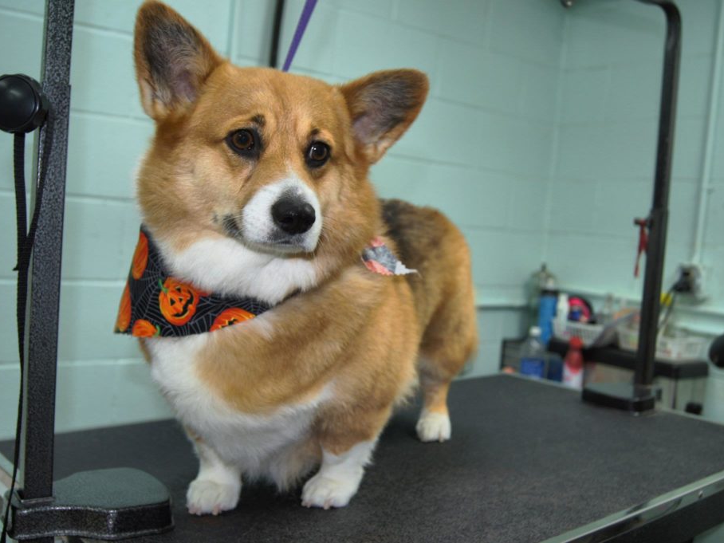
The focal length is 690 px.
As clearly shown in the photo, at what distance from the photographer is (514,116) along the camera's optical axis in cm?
309

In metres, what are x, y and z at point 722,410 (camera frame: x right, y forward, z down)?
(1.31, 2.50, 0.50)

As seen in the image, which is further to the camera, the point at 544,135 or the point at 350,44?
the point at 544,135

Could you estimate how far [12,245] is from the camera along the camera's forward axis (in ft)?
6.06

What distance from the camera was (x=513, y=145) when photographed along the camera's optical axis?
310 centimetres

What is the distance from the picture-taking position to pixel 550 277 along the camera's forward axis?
315 centimetres

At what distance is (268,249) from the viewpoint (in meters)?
1.09

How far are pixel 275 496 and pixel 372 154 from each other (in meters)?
0.66

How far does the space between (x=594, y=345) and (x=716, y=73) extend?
1.11m

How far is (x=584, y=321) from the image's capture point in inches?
111

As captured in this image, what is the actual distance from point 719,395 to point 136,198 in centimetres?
222

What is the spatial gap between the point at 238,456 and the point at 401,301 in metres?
0.43

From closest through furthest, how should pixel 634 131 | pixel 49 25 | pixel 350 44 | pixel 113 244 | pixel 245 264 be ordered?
pixel 49 25 → pixel 245 264 → pixel 113 244 → pixel 350 44 → pixel 634 131

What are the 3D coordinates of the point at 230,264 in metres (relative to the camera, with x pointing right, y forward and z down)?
(-0.21, 1.12, -0.01)

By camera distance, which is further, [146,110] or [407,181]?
[407,181]

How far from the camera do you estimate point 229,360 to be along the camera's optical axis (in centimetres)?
109

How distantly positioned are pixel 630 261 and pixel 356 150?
1945 millimetres

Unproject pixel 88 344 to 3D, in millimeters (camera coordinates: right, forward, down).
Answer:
(-789, 2017, 209)

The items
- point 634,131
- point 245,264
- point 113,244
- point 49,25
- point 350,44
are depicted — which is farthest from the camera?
point 634,131

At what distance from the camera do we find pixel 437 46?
2.75 metres

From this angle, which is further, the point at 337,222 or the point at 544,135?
the point at 544,135

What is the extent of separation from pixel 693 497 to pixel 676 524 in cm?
7

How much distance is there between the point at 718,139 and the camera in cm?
258
